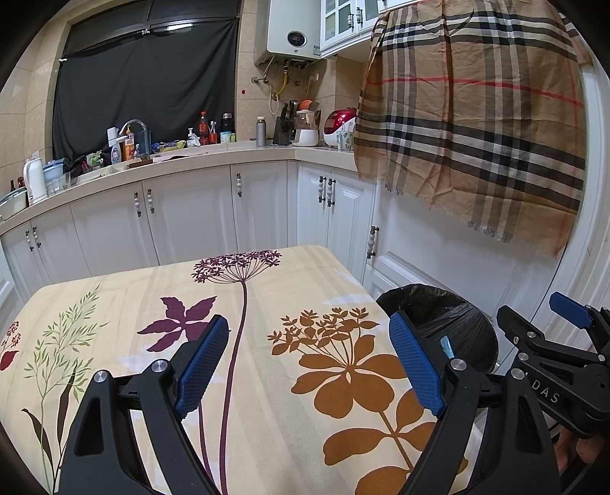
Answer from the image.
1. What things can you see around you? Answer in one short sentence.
I can see a floral cloth, white cabinets, a counter with bottles and a faucet, a plaid cloth, a dark curtain, a water heater, a bin with a black bag and another gripper.
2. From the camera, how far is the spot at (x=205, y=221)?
106.4 centimeters.
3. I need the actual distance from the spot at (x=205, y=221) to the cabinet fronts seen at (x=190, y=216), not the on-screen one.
8.2 centimeters.
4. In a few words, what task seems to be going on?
Unclear, perhaps handling something in a kitchen.
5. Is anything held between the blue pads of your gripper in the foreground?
No, the gripper is open and nothing is between its blue pads.
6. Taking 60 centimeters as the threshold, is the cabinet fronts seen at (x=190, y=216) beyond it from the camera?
Yes.
